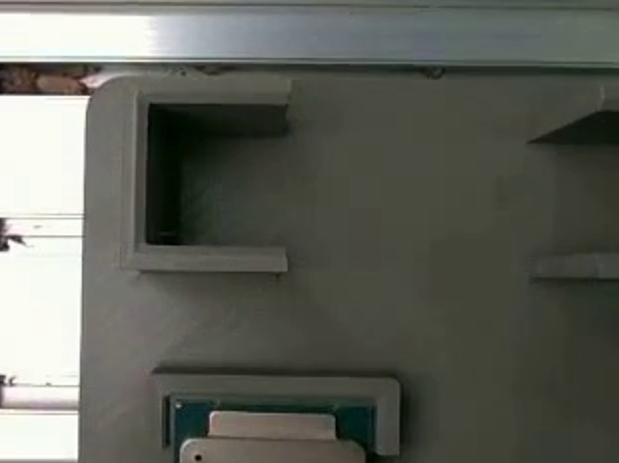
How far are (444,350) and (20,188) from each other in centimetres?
11.2

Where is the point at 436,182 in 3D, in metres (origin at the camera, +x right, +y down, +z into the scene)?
(0.030, -0.012, 0.197)

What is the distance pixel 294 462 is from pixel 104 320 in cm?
5.6

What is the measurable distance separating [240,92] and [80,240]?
0.207ft

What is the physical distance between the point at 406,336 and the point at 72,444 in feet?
0.29

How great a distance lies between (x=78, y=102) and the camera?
195mm

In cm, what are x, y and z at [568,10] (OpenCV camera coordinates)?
(6.5, -5.6, 20.9)

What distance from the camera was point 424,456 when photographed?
0.636 ft

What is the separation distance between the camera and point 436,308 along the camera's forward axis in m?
0.20

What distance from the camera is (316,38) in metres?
0.20

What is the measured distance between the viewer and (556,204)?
0.20 metres

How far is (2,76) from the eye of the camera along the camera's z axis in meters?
0.20

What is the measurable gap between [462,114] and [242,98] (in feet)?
0.21

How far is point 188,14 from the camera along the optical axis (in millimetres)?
200

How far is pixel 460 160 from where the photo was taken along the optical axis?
198mm

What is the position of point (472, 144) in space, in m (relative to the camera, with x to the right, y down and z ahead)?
(0.039, -0.021, 0.198)

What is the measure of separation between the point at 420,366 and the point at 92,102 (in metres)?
0.10

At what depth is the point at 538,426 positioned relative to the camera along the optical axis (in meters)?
0.20

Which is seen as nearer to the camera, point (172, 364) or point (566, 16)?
point (172, 364)
